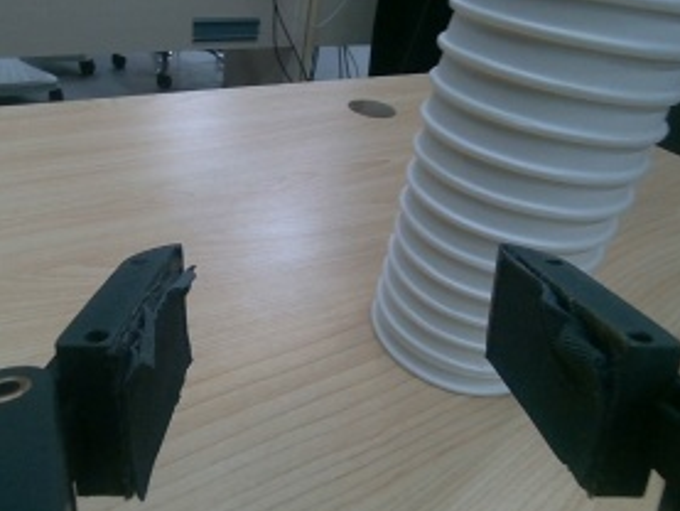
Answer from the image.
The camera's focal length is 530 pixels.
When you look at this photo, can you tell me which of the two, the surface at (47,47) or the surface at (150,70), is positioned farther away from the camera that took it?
The surface at (150,70)
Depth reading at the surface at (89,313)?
7.3 centimeters
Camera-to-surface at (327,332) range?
26.8 centimeters
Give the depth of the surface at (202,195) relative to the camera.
35.6 centimeters
